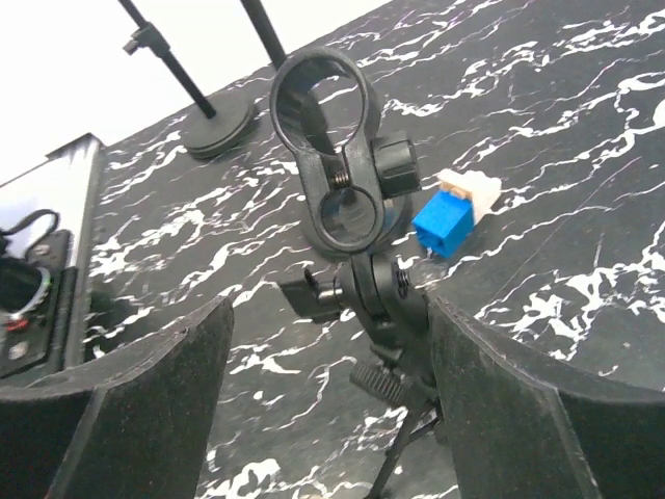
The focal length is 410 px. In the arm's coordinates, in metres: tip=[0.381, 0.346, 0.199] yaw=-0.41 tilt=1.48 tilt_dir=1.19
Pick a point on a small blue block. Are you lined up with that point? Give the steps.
Small blue block: pixel (444, 222)
Where the gripper would land, going straight down: (413, 418)
Gap right in the picture ~ 0.046 m
Gap up in the picture ~ 0.135 m
Picture right, in the arm's axes = (cos(yaw), sin(yaw)) = (cos(-0.41), sin(-0.41)) = (0.917, -0.399)
Picture up, in the arm's axes = (-sin(yaw), cos(yaw)) = (0.399, 0.917)
Move = gap right * picture right + gap up * picture up = 0.046 * (0.917, -0.399) + 0.135 * (0.399, 0.917) = (0.096, 0.105) m
Goal = tip + move = (0.381, 0.346) + (0.096, 0.105) = (0.477, 0.451) m
Distance to move = sqrt(0.096**2 + 0.105**2) = 0.142 m
Lined up (within 0.02 m)? 0.142 >= 0.02, so no
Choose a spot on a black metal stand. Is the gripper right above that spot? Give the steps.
Black metal stand: pixel (213, 132)
Where the gripper would land, going straight down: (413, 418)
Gap right in the picture ~ -0.215 m
Gap up in the picture ~ 0.361 m
Picture right, in the arm's axes = (cos(yaw), sin(yaw)) = (cos(-0.41), sin(-0.41)) = (0.917, -0.399)
Picture up, in the arm's axes = (-sin(yaw), cos(yaw)) = (0.399, 0.917)
Move = gap right * picture right + gap up * picture up = -0.215 * (0.917, -0.399) + 0.361 * (0.399, 0.917) = (-0.053, 0.417) m
Goal = tip + move = (0.381, 0.346) + (-0.053, 0.417) = (0.328, 0.763) m
Distance to move = sqrt((-0.053)**2 + 0.417**2) = 0.420 m
Lined up (within 0.02 m)? 0.420 >= 0.02, so no
